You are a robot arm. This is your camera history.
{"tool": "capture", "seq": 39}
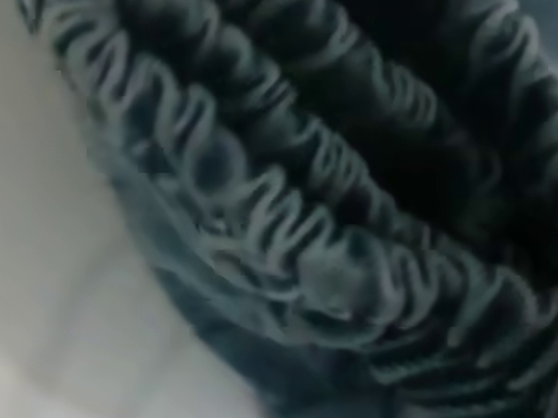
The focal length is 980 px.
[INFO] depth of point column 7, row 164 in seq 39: 28 cm
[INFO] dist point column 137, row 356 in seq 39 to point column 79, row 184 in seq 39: 6 cm
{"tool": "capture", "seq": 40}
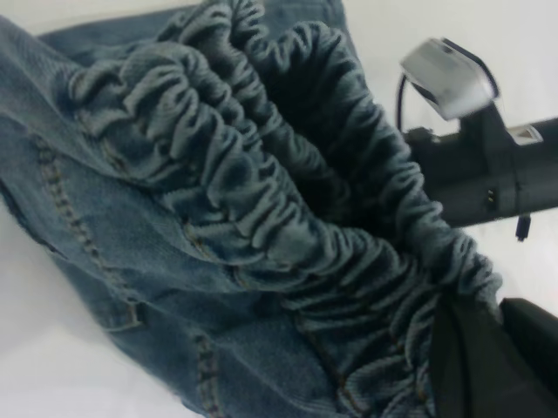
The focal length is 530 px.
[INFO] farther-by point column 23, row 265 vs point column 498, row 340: 19 cm
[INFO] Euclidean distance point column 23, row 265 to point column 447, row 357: 25 cm
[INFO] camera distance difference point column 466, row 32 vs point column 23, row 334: 24 cm
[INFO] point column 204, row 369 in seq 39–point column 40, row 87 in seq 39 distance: 10 cm
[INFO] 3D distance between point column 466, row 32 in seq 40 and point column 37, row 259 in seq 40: 44 cm
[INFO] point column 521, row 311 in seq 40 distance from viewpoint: 11 cm
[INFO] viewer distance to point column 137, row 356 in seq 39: 31 cm
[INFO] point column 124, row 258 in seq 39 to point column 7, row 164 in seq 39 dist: 4 cm
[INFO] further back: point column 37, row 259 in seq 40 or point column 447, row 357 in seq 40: point column 37, row 259 in seq 40
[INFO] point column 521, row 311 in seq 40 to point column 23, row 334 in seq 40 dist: 27 cm
